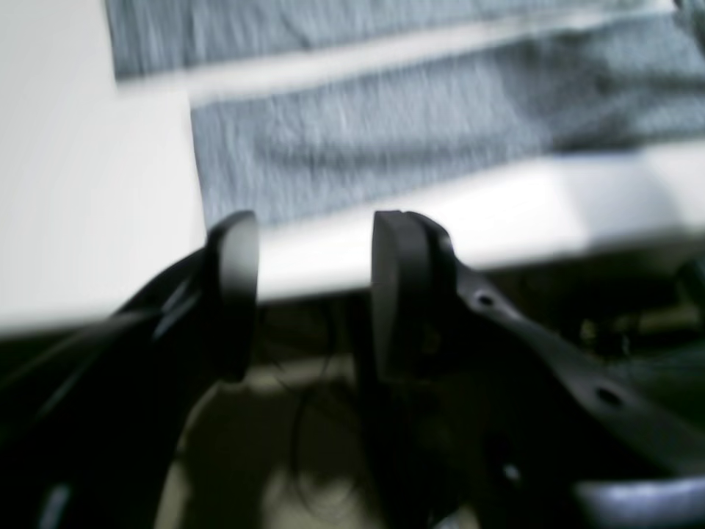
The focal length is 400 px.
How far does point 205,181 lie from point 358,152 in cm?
9.2

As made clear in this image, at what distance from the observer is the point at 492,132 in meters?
0.256

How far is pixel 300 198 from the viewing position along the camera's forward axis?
0.753 ft

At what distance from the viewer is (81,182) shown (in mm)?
222

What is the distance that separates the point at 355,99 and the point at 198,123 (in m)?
0.100

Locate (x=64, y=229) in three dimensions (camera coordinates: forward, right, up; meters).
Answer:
(0.211, -0.160, 0.019)

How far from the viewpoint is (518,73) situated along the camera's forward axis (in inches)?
10.80

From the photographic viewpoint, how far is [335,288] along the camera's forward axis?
0.220m

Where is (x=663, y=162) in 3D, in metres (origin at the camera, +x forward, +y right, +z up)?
(0.263, 0.195, 0.064)

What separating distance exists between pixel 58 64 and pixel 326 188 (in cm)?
20.1

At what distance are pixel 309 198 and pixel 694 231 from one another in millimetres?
232

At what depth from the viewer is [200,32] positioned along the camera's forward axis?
270mm

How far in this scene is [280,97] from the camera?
25.4cm

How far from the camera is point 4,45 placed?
0.253 metres

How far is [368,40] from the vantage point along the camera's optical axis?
278mm

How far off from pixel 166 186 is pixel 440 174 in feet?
0.530

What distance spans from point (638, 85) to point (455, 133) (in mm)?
133

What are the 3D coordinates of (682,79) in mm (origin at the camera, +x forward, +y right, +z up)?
(281, 221, 124)
